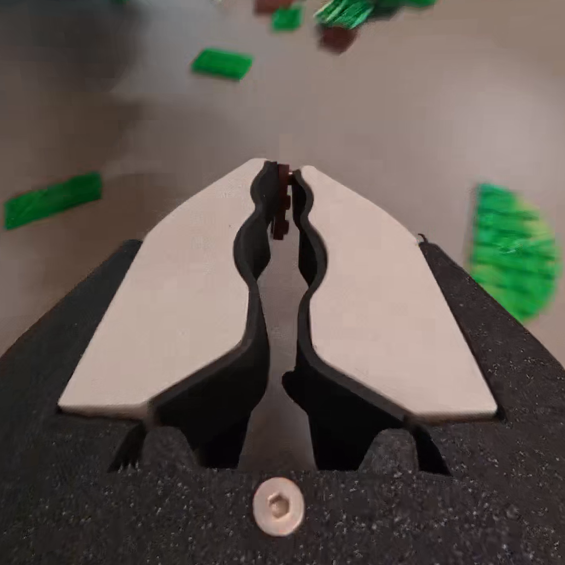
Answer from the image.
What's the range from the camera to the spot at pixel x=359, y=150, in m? Approx. 0.204 m.
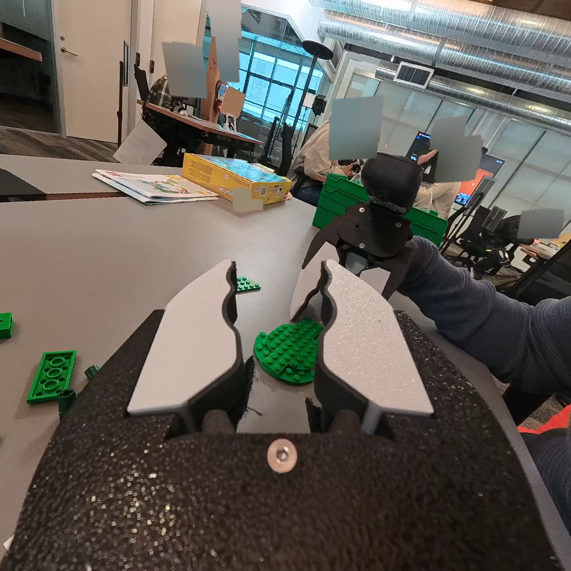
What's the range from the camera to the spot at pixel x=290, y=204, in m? Approx. 0.788 m.
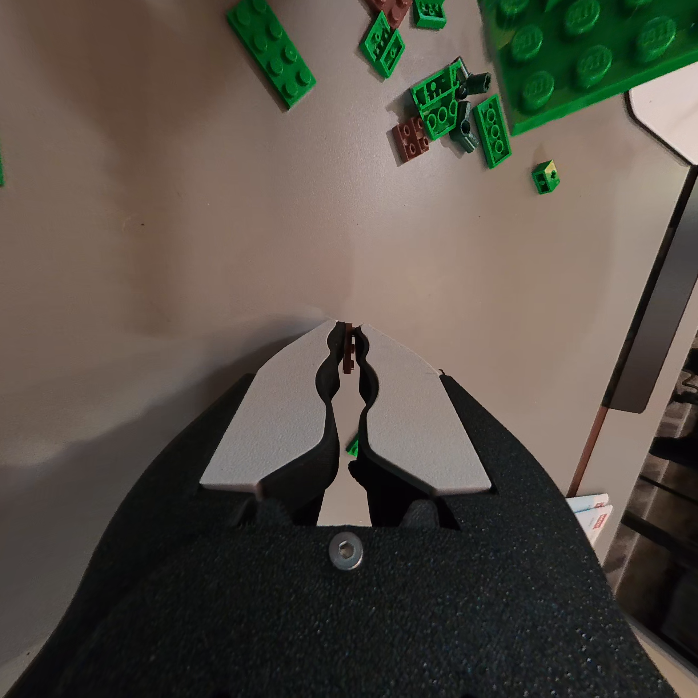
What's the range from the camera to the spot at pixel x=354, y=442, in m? Approx. 0.172 m.
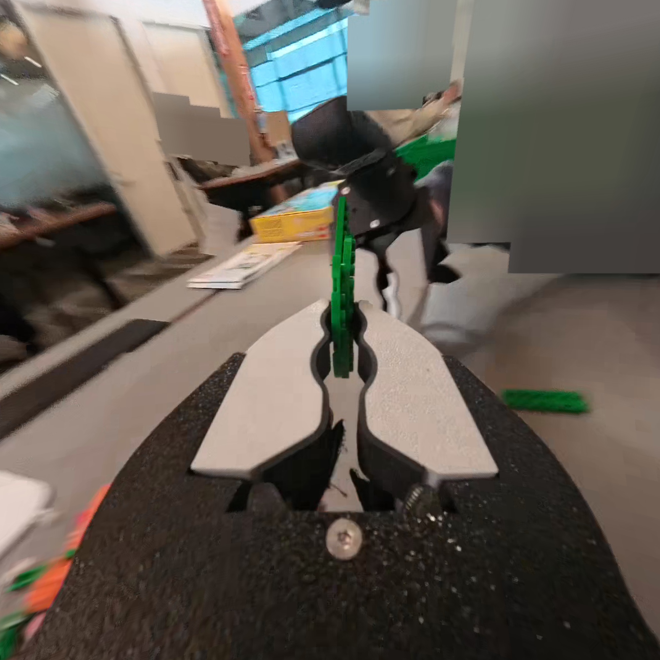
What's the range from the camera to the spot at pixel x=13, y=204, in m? Approx. 2.864 m.
